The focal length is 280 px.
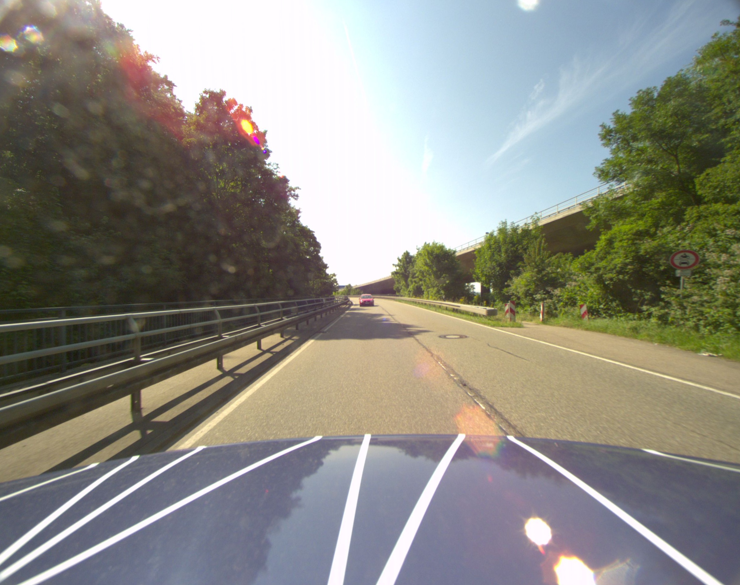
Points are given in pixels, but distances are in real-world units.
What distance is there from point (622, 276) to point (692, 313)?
92.9 inches

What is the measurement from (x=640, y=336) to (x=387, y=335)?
27.8 feet

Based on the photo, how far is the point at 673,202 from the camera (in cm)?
1206

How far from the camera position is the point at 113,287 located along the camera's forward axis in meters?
12.1

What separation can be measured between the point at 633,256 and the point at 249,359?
12956mm

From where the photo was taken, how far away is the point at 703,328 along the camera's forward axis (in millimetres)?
7672

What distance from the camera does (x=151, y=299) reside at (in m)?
14.5

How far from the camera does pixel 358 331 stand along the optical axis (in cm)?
1223

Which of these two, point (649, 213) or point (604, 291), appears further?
point (649, 213)

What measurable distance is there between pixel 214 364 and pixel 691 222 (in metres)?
15.3

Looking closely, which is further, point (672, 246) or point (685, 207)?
point (685, 207)

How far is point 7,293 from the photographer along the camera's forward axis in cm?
874

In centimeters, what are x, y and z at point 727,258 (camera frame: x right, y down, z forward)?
(1095, -104, 861)

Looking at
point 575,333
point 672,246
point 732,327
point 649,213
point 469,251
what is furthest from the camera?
point 469,251

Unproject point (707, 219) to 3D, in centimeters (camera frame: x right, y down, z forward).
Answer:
(1152, -248, 961)

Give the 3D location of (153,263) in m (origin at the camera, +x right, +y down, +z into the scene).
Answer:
(-11.77, -1.57, 15.05)

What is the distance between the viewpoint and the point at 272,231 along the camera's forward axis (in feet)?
69.7

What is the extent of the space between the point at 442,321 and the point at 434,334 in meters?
5.05

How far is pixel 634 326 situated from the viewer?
433 inches

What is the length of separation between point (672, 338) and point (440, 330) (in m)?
7.05

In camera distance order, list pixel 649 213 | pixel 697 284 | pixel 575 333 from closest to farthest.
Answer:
1. pixel 697 284
2. pixel 575 333
3. pixel 649 213

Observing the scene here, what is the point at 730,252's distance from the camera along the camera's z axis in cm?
825

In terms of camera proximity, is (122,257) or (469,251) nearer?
(122,257)
